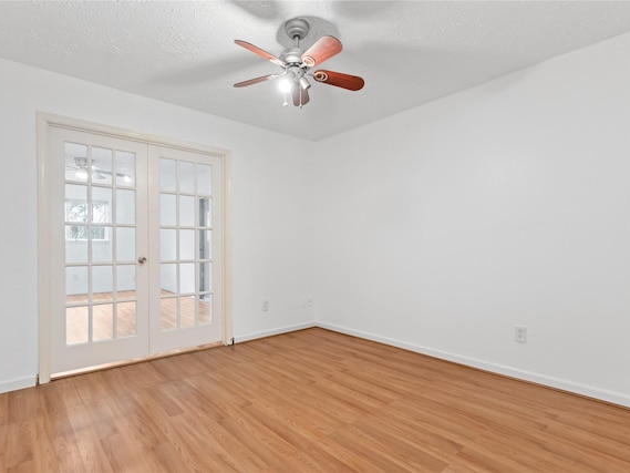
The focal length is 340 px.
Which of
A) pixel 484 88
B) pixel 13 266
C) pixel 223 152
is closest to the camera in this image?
pixel 13 266

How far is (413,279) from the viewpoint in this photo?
3526 mm

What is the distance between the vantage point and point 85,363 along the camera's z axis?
2842mm

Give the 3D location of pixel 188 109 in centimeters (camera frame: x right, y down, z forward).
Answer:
(-131, -132, 347)

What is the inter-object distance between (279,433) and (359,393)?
0.75 m

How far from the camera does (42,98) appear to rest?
8.63 ft

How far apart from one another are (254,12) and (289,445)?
8.18 ft

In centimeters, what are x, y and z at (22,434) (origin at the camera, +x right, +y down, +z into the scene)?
(-168, 114, 190)

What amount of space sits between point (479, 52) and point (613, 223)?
1.51 meters

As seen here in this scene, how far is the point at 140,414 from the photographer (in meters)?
2.15

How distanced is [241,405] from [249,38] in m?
2.49

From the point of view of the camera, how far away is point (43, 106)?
8.65 ft

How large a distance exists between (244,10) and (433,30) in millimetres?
1216

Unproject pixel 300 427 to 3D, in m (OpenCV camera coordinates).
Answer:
(-0.09, 1.15, 2.04)

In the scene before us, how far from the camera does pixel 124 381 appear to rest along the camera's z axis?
267 centimetres

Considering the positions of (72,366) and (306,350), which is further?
(306,350)

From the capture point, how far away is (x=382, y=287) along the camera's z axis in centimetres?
382

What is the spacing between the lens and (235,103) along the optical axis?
11.0ft

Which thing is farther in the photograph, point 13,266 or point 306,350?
point 306,350

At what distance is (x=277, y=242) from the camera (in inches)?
165

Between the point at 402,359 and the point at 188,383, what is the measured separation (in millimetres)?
1934

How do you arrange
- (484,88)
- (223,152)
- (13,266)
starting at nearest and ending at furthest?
(13,266), (484,88), (223,152)

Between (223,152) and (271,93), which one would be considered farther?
(223,152)
